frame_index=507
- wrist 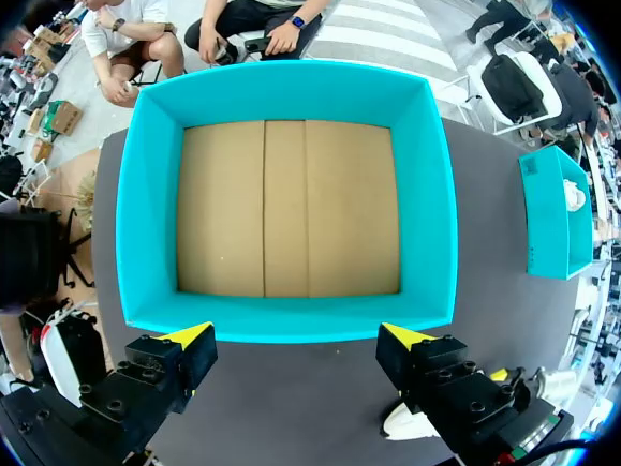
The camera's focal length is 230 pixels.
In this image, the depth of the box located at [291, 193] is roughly 13.1 in.
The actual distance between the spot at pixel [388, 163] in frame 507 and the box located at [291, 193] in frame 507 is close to 6.6 in.
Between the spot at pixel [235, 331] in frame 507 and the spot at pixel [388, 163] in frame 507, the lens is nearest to the spot at pixel [235, 331] in frame 507.
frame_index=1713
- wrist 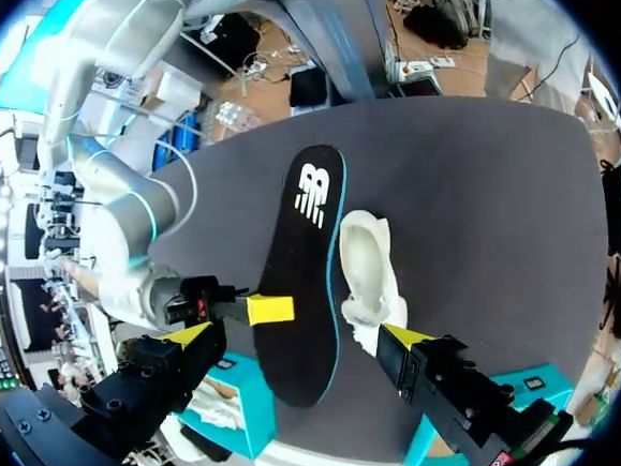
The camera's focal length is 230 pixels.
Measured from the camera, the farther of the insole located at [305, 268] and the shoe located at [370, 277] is the shoe.
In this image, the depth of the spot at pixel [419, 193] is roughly 16.3 in.
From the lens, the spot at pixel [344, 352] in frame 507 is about 13.2 in away.
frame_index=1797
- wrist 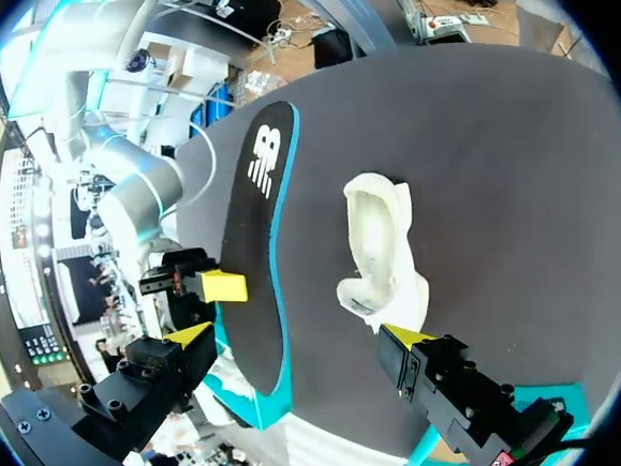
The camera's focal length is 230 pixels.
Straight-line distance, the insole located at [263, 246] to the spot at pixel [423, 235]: 11.5 in.
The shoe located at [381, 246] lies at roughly 12.9 in from the camera.
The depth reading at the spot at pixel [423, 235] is 13.7 in.
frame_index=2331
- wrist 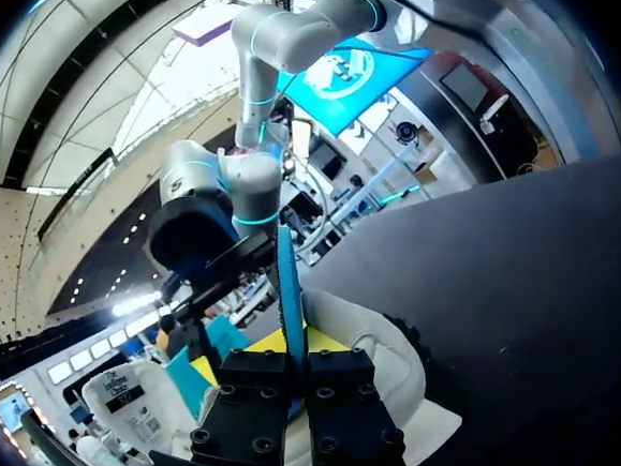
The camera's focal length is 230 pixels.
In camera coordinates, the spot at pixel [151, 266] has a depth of 226.9 in.
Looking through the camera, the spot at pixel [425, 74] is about 46.5 in away.
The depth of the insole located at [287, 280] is 4.1 in.
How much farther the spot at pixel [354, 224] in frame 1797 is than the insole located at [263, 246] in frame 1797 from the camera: 6.9 in.
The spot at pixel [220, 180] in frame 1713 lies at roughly 24.1 in from the camera.
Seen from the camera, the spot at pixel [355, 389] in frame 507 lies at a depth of 13.2 in.
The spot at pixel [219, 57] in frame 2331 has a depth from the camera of 157.4 in.
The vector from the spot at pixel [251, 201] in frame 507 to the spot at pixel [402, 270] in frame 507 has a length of 10.1 in.
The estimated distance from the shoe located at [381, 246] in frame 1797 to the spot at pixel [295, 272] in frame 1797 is 9.5 in.
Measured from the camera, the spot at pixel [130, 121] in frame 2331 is 156.3 in away.
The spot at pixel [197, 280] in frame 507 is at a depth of 12.5 in.
